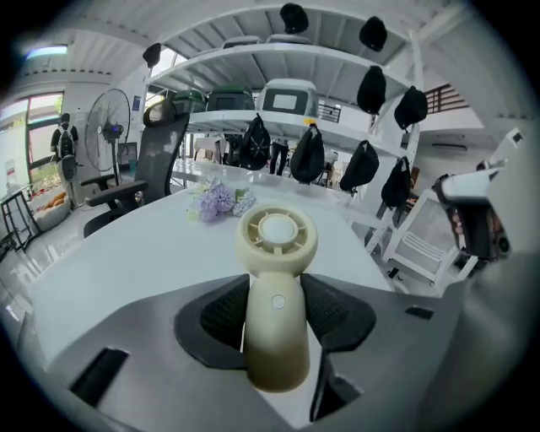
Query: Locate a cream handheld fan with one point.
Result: <276, 283>
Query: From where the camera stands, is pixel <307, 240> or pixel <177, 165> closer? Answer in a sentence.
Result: That's pixel <307, 240>.
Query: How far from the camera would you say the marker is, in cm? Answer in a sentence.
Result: This photo doesn't show any marker.
